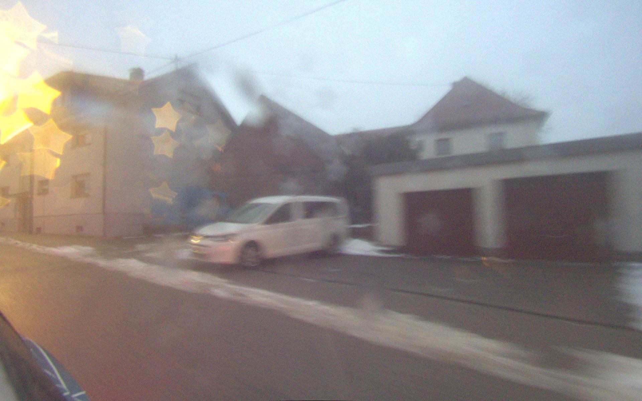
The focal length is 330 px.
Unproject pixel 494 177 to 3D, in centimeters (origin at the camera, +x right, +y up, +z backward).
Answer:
(482, 56, -902)

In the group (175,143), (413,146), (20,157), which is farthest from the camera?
(20,157)

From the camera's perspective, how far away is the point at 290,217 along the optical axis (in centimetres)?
884

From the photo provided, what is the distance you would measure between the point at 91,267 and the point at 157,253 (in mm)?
1940

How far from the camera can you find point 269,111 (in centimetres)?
172

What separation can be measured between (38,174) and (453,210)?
23.6 metres

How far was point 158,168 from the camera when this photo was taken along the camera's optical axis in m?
19.2

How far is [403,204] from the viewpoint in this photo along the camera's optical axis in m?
10.7

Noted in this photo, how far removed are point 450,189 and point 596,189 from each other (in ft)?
10.8

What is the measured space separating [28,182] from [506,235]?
2410 centimetres

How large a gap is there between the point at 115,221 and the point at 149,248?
20.2 feet

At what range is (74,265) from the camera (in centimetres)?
904

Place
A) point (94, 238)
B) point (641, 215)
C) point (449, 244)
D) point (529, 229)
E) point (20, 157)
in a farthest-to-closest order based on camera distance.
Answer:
1. point (20, 157)
2. point (94, 238)
3. point (449, 244)
4. point (529, 229)
5. point (641, 215)

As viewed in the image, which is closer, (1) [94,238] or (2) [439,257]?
(2) [439,257]

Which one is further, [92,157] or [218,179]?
[218,179]

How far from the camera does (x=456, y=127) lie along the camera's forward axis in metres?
22.5

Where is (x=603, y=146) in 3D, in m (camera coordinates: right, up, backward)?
(6.57, 1.18, -7.62)

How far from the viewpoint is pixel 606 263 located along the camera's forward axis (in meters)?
7.70

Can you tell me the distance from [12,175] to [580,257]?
30512 mm

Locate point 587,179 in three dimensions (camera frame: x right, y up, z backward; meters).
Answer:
(6.52, 0.46, -8.01)

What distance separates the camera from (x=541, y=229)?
337 inches

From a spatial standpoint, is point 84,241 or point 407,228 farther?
point 84,241

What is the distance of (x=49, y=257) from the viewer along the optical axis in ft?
35.5
